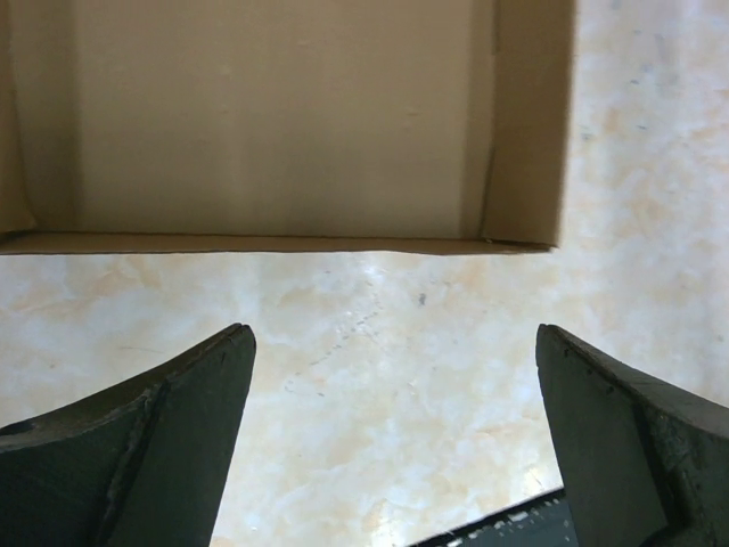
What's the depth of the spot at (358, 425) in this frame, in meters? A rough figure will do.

About 0.30 m

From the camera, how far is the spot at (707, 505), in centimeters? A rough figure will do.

About 7 cm

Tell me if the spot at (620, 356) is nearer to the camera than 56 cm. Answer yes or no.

Yes

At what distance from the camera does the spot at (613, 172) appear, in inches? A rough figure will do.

About 14 in

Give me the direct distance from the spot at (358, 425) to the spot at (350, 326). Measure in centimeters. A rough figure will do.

About 6 cm

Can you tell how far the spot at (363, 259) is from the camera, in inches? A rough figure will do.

About 11 in

